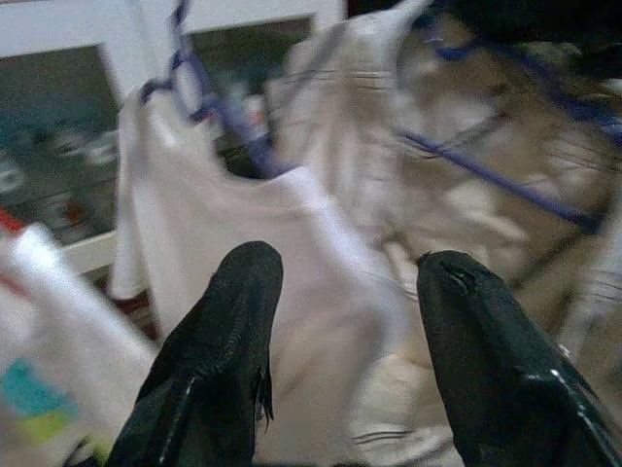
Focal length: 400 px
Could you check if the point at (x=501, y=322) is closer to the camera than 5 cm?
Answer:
no
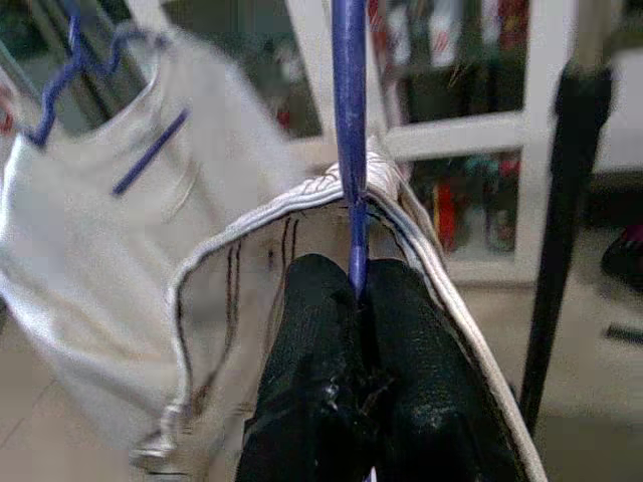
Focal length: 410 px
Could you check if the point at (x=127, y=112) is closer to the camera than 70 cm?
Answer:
yes
